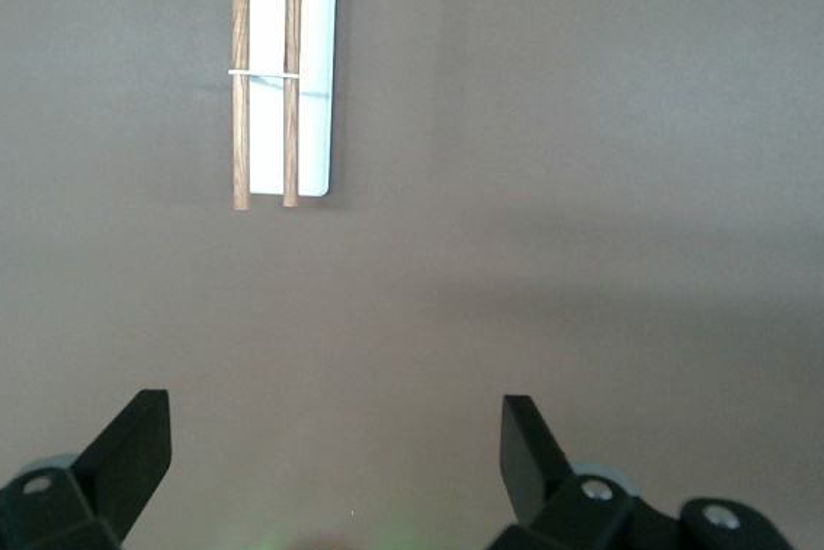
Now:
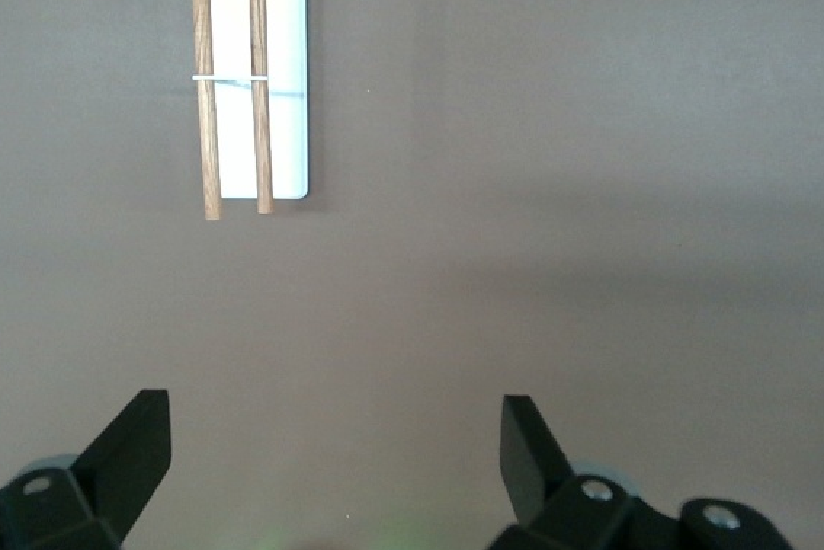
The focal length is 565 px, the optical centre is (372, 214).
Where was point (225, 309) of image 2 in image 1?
[243, 301]
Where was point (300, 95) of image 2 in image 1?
[325, 96]
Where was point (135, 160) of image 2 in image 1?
[162, 153]
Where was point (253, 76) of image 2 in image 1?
[285, 73]
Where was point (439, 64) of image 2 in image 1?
[461, 71]
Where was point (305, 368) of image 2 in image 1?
[318, 363]
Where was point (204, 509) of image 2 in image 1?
[211, 501]
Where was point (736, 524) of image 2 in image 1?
on the gripper
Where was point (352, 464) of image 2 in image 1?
[360, 461]
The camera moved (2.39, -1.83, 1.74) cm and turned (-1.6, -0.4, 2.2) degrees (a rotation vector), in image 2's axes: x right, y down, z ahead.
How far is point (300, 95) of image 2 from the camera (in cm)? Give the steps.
Same point in image 1: (325, 96)
Lens distortion: small
Without the rotation = (325, 96) rotated by (1.6, 0.4, -2.2) degrees = (324, 81)
Disparity in x = 324 − 300 = 24 px
Pixels from centre = 324 − 372 = -48 px
Depth = (focal length × move right − pixels from centre × move ahead) ÷ disparity = (565 × 2.39 − (-48) × 1.74) ÷ 24 = (1350.35 − (-83.52)) ÷ 24 = 1433.87 ÷ 24 = 59.7 cm
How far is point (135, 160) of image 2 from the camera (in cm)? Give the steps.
Same point in image 1: (162, 153)
Lens distortion: small
Without the rotation = (162, 153) rotated by (1.6, 0.4, -2.2) degrees = (163, 145)
Disparity in x = 163 − 135 = 28 px
Pixels from centre = 163 − 372 = -209 px
Depth = (focal length × move right − pixels from centre × move ahead) ÷ disparity = (565 × 2.39 − (-209) × 1.74) ÷ 28 = (1350.35 − (-363.66)) ÷ 28 = 1714.01 ÷ 28 = 61.2 cm
